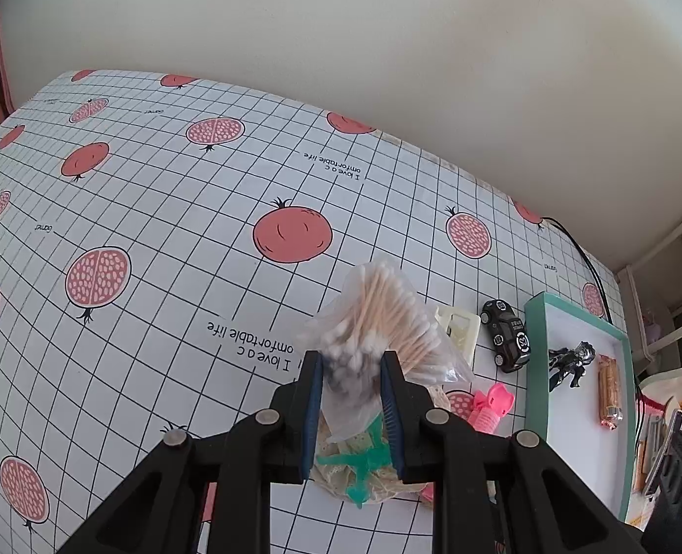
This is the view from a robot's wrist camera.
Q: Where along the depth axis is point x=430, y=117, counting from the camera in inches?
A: 15.2in
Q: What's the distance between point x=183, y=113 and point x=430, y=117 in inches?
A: 13.4in
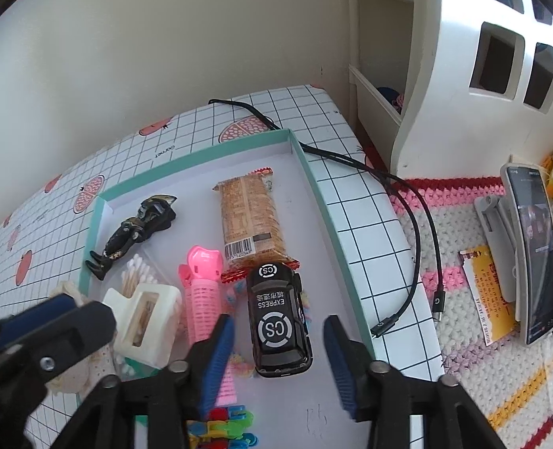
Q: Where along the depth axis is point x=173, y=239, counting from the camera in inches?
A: 8.0in
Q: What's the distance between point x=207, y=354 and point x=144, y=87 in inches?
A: 18.0in
